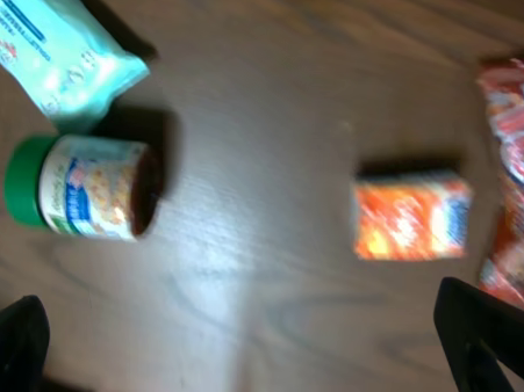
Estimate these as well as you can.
**Question:** To line up the gripper with the pale green plastic wipes packet at [21, 13], which way, right or left, should the pale green plastic wipes packet at [21, 13] be moved in the camera's view?
**Answer:** right

**Question:** From the camera's view, which way would the pale green plastic wipes packet at [21, 13] have to be slid to move it toward the gripper, left or right?
**Answer:** right

